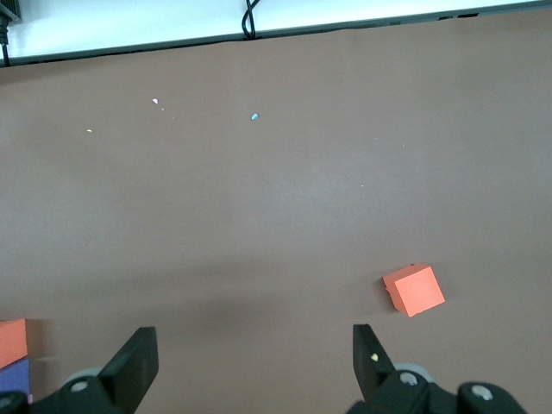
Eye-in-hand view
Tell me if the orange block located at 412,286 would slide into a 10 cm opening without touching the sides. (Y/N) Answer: Y
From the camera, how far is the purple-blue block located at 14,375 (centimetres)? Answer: 53.3 cm
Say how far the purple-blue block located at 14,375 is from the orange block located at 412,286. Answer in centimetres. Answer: 64.8 cm
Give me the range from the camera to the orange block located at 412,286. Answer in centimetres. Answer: 50.9 cm
